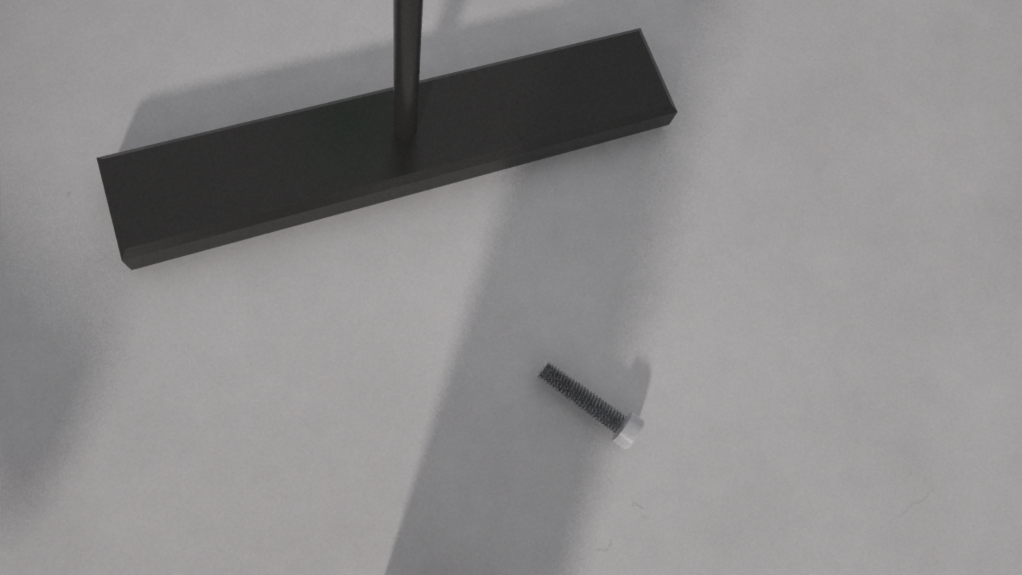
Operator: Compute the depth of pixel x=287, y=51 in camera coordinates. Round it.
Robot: Around 24 cm.
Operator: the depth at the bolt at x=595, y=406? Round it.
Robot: Around 21 cm.
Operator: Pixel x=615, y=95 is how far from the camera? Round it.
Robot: Around 24 cm.
